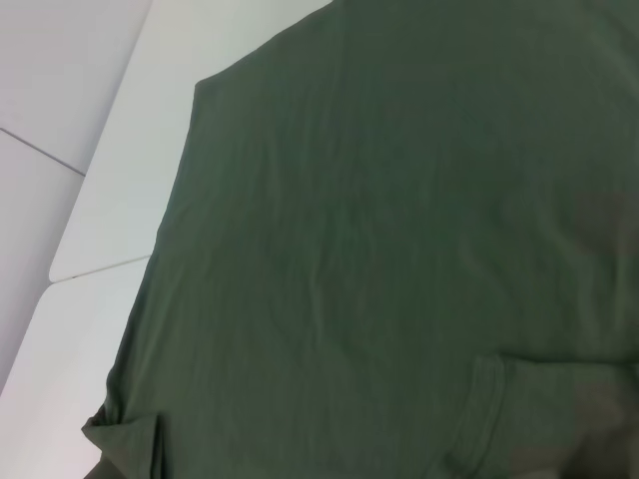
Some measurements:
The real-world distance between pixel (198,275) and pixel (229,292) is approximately 2.4 inches.
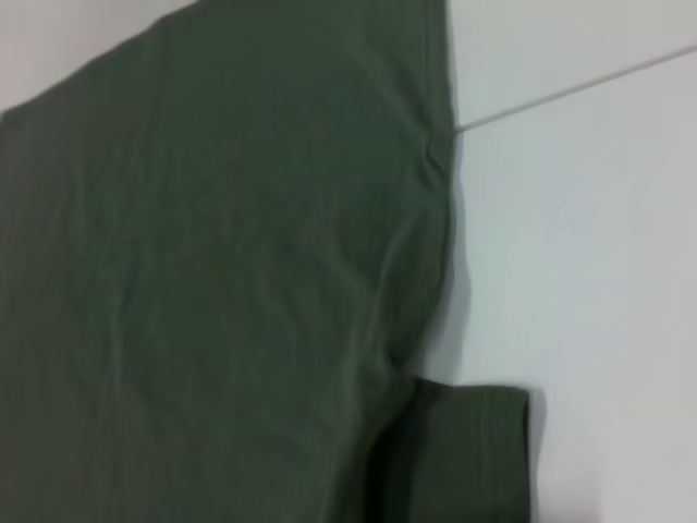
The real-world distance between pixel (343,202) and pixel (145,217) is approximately 7.3 inches.
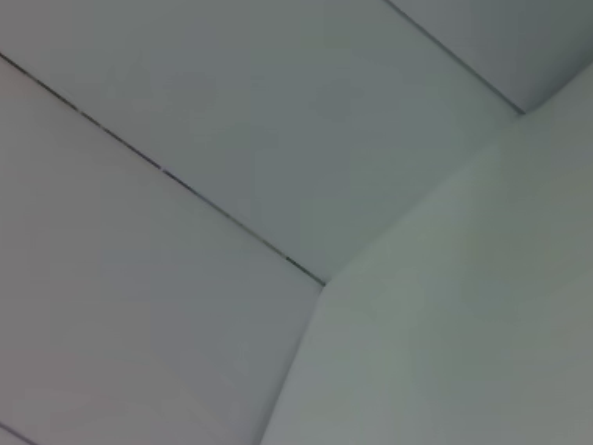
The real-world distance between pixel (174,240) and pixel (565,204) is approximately 20.6 inches.
